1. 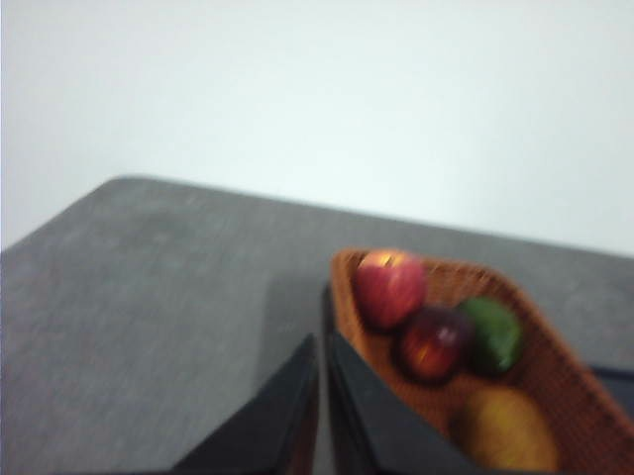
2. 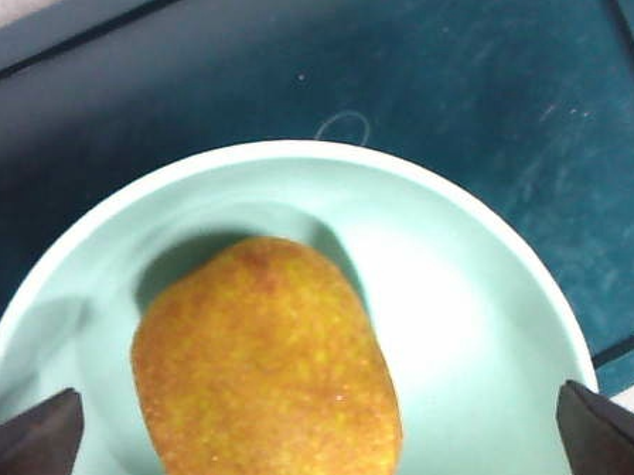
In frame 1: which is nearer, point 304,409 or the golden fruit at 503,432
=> point 304,409
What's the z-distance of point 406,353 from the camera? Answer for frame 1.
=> about 367 mm
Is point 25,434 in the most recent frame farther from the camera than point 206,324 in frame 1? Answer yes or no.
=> no
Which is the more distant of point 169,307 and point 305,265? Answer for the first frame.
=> point 305,265
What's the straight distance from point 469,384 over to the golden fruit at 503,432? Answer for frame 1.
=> about 112 mm
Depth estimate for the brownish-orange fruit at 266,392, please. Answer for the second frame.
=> about 135 mm
